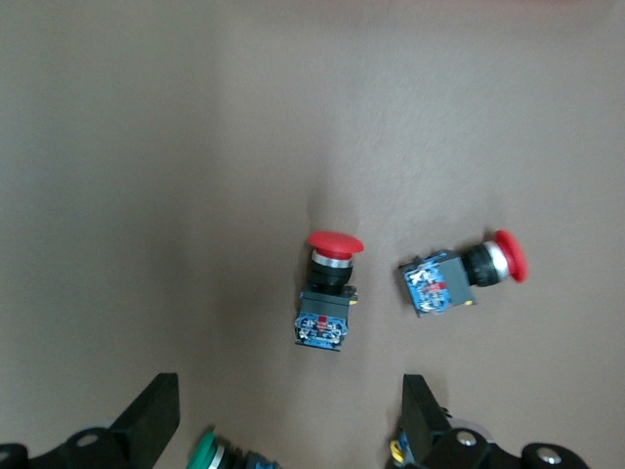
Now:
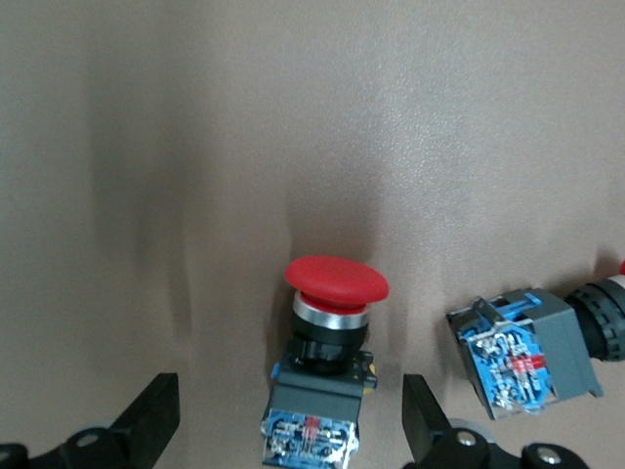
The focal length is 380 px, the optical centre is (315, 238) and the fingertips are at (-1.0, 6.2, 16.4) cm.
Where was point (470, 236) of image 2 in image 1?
[411, 220]
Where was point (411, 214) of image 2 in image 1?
[378, 208]
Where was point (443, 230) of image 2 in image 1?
[396, 217]
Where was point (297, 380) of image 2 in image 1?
[314, 296]
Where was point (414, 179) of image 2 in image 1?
[379, 188]
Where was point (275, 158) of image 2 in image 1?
[301, 177]
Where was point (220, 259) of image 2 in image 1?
[268, 234]
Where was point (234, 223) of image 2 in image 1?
[277, 213]
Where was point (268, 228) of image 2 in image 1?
[296, 216]
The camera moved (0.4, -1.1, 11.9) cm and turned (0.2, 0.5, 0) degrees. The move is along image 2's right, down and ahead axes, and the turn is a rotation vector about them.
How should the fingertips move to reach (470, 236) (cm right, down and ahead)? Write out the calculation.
In image 1: (411, 220)
Lens distortion: small
With the camera's turn undone = (411, 220) rotated by (-0.2, -0.5, 0) degrees = (407, 221)
Disparity in x = 407 - 470 = -63 px
Pixels from centre = 407 - 315 = 92 px
Depth = (focal length · move right - pixels from centre · move ahead) / disparity = (380 · 0.4 - 92 · 11.9) / (-63) = (152 - 1094.8) / (-63) = -942.8 / (-63) = 15.0 cm
Right of the camera = (x - centre x) · depth / focal length = (470 - 315) · 15.0 / 380 = 6.1 cm
Down from the camera = (y - centre y) · depth / focal length = (236 - 238) · 15.0 / 380 = -0.1 cm
Offset = (right, down, depth) - fingertips = (6.1, -0.1, 15.0) - (-1.0, 6.2, 16.4) = (7.1, -6.3, -1.4) cm
Between the fingers? no
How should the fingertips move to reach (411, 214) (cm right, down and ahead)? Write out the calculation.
In image 1: (378, 208)
Lens distortion: small
With the camera's turn undone = (378, 208) rotated by (-0.2, -0.5, 0) degrees = (375, 209)
Disparity in x = 375 - 411 = -36 px
Pixels from centre = 375 - 315 = 60 px
Depth = (focal length · move right - pixels from centre · move ahead) / disparity = (380 · 0.4 - 60 · 11.9) / (-36) = (152 - 714) / (-36) = -562 / (-36) = 15.6 cm
Right of the camera = (x - centre x) · depth / focal length = (411 - 315) · 15.6 / 380 = 3.9 cm
Down from the camera = (y - centre y) · depth / focal length = (214 - 238) · 15.6 / 380 = -1.0 cm
Offset = (right, down, depth) - fingertips = (3.9, -1.0, 15.6) - (-1.0, 6.2, 16.4) = (4.9, -7.2, -0.8) cm
Between the fingers? no
